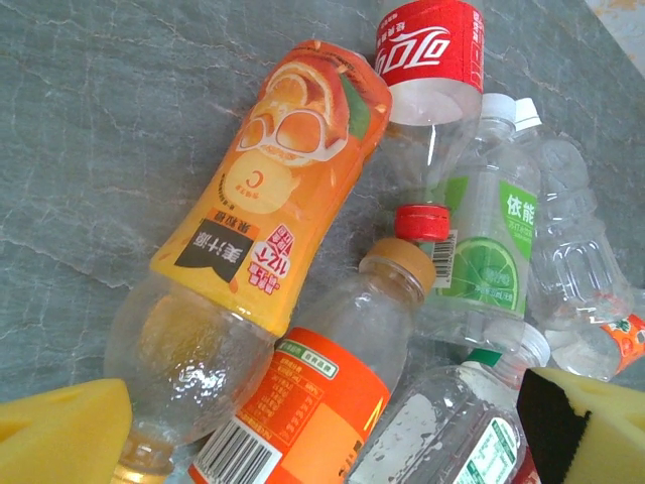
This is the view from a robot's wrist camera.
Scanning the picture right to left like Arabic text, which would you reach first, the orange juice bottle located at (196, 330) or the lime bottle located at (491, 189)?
the lime bottle

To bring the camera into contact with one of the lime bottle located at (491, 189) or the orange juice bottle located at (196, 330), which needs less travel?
the orange juice bottle

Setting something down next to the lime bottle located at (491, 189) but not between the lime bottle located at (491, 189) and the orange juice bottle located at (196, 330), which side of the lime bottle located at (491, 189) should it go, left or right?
right

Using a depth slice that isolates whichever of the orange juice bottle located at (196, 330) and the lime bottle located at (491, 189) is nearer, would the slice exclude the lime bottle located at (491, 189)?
yes

